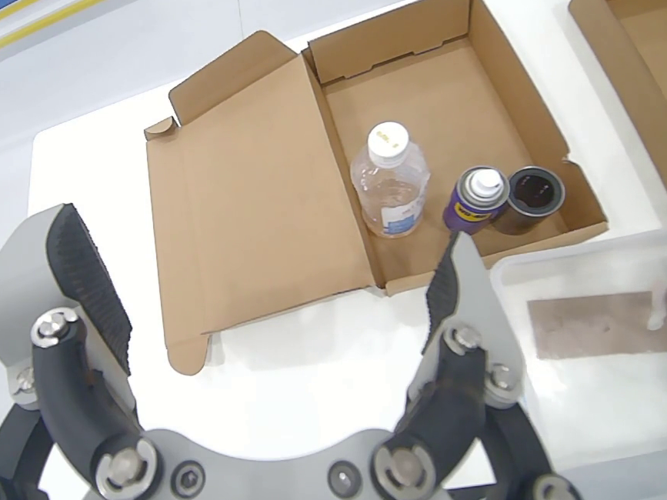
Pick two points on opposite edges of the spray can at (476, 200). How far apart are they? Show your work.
Real span ≈ 4.4 cm
Edge pixels: (453, 190), (500, 211)
Span in pixels = √((500 - 453)² + (211 - 190)²) = 51 px
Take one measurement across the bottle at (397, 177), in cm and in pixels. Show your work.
Real span ≈ 6.2 cm
Edge pixels: (356, 190), (427, 168)
Span in pixels = √((427 - 356)² + (190 - 168)²) = 74 px
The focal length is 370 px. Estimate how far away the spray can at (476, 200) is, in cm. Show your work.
Depth = focal length × real span / span in pixels = 370 × 4.4 / 51 = 31.9 cm
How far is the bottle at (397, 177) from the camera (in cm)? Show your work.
Depth = focal length × real span / span in pixels = 370 × 6.2 / 74 = 31.0 cm
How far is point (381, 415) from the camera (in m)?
0.386
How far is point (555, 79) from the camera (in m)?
0.433
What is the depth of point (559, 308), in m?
0.365
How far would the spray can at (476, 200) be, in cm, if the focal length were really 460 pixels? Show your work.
Depth = focal length × real span / span in pixels = 460 × 4.4 / 51 = 39.7 cm
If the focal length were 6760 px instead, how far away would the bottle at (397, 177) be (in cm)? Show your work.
Depth = focal length × real span / span in pixels = 6760 × 6.2 / 74 = 566.4 cm
